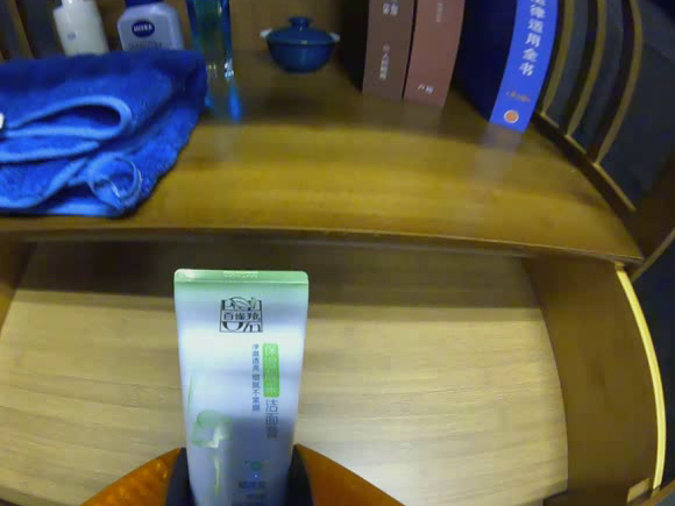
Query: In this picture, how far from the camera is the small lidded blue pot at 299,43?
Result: Its depth is about 11.7 in.
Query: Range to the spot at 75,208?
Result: I'd say 6.5 in.
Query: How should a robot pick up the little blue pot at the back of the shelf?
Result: Grip it gently around the body and keep it level, since the lid may come off.
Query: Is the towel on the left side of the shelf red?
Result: No, it's blue.
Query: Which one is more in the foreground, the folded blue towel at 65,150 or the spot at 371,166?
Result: Looks like the folded blue towel at 65,150.
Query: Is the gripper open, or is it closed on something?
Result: It looks closed around the pale green and white tube.
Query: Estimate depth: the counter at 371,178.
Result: I'd estimate 8.7 in.
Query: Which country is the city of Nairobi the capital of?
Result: Nairobi is the capital of Kenya.
